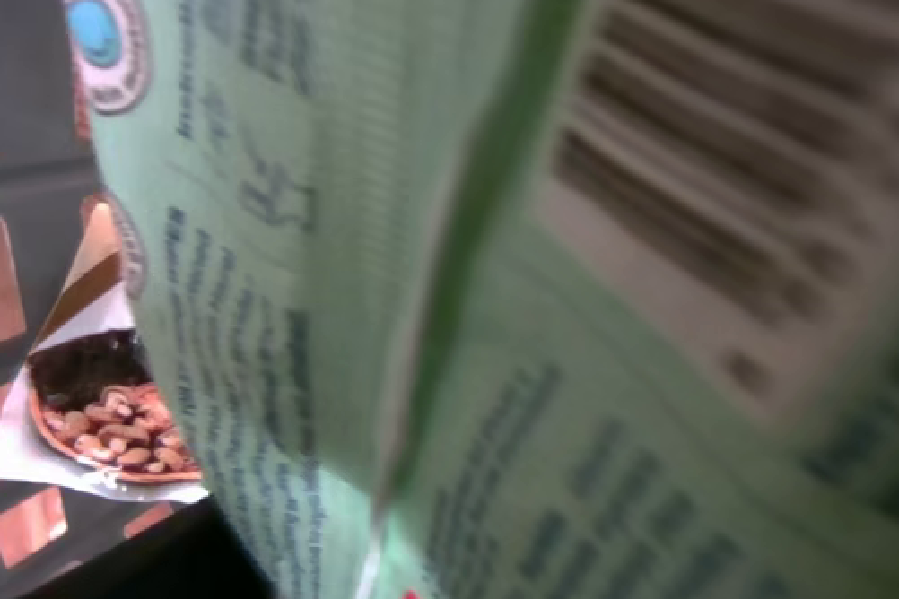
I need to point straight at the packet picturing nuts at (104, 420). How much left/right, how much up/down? left: 8 cm; up: 0 cm
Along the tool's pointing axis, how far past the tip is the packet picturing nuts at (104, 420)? about 2 cm
